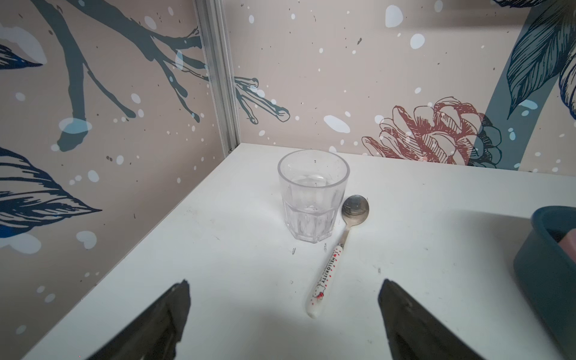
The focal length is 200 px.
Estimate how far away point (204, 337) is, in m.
0.181
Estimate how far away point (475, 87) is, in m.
0.383
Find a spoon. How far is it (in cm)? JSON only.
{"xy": [355, 206], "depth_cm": 28.3}
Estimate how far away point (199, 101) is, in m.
0.434
